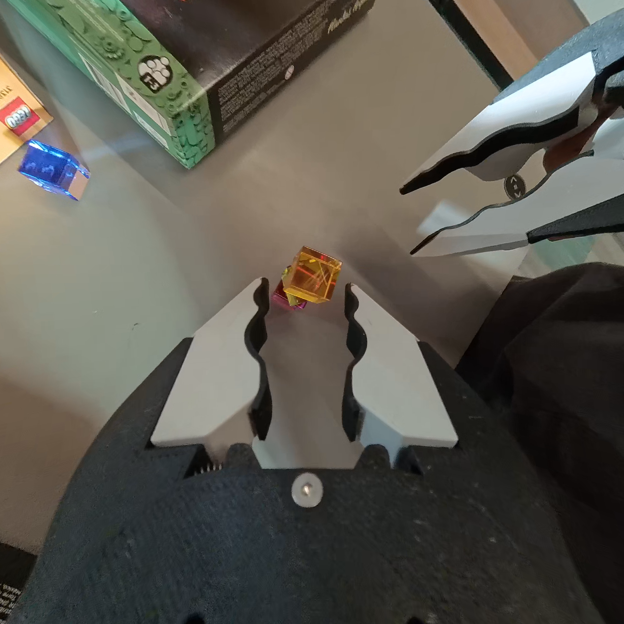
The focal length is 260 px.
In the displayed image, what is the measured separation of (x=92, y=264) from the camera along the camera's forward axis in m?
0.20

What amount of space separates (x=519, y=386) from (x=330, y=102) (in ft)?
1.04

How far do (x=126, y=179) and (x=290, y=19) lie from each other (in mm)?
170

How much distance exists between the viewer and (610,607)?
0.449 ft

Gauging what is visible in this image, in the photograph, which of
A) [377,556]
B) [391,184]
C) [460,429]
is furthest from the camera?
[391,184]

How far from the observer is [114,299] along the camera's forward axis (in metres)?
0.20

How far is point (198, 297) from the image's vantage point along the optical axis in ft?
0.72

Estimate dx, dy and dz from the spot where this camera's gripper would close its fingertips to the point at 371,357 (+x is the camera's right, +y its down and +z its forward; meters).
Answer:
(0.020, 0.030, -0.066)

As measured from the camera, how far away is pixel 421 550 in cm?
4.3

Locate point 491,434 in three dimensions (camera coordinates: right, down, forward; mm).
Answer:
(44, 30, 64)

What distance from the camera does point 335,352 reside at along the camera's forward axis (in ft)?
0.82

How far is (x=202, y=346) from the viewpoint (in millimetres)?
91

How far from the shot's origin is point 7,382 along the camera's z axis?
0.18m

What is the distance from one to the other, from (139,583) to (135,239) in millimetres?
227

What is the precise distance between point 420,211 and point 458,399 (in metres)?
0.26

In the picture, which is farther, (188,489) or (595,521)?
(595,521)

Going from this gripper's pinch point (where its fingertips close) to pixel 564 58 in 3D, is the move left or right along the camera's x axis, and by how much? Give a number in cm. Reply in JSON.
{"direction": "right", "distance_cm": 12.6}

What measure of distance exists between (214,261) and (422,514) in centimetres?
22.0

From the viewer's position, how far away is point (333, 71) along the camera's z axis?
261 millimetres

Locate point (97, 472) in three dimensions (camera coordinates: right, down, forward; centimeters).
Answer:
(-4.6, 3.4, 5.6)

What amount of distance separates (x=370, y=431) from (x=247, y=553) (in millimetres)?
38

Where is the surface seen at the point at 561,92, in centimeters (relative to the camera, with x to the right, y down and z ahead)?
(12.5, -10.9, 13.1)

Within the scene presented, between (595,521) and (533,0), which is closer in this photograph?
(595,521)

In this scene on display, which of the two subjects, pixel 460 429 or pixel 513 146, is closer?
pixel 460 429

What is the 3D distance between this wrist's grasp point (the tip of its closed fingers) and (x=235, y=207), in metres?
0.13

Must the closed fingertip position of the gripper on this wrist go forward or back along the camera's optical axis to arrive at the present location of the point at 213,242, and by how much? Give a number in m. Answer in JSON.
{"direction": "forward", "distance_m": 0.072}

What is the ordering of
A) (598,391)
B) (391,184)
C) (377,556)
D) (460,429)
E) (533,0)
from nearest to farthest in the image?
(377,556), (460,429), (598,391), (391,184), (533,0)
